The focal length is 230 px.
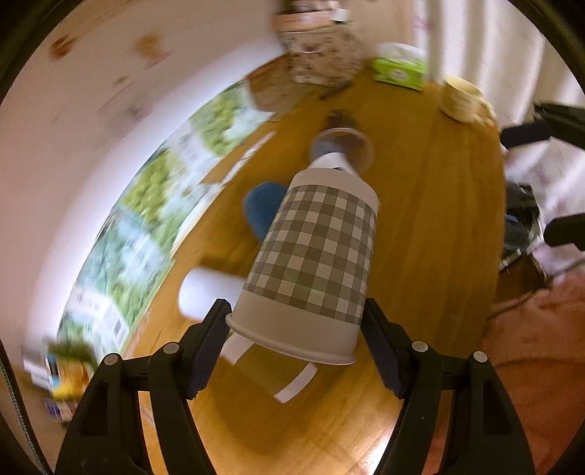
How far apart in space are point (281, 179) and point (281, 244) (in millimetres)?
276

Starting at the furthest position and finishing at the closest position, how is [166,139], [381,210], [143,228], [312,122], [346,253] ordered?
[312,122] → [143,228] → [166,139] → [381,210] → [346,253]

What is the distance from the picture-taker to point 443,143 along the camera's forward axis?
315mm

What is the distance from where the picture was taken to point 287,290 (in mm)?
81

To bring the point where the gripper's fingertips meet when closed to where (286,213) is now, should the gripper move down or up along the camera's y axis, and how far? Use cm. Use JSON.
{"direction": "up", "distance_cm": 4.8}

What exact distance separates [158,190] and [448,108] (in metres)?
0.605

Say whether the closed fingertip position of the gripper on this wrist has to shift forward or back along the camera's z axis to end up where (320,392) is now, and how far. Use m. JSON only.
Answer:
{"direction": "forward", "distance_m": 0.079}

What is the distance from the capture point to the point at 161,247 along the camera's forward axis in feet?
1.134

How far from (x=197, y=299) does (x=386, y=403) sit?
244mm

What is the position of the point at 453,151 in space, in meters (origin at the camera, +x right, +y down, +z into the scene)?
(0.289, -0.168, 0.305)

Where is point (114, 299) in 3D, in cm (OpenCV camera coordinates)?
(-35.0, 10.9, 32.5)

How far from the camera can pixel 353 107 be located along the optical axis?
399 millimetres

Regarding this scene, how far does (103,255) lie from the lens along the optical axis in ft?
0.954

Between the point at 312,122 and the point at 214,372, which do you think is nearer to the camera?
the point at 214,372

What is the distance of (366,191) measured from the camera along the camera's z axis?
10.3 cm

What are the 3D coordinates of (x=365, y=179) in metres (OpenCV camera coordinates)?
(0.107, -0.096, 0.313)

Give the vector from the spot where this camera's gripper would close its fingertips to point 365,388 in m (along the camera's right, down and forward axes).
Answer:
(0.080, 0.125, 0.071)

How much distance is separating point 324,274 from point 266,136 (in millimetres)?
398

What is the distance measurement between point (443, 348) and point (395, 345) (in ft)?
0.658

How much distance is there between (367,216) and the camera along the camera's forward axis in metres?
0.100

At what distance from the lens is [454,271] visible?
230 mm

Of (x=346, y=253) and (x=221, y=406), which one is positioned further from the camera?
(x=221, y=406)

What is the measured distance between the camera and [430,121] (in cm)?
34.6

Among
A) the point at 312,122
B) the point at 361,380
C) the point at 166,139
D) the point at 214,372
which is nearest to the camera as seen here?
the point at 361,380

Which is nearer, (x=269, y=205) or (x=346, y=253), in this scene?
(x=346, y=253)

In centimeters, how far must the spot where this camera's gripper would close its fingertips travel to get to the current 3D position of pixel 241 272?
17.7

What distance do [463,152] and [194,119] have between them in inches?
19.71
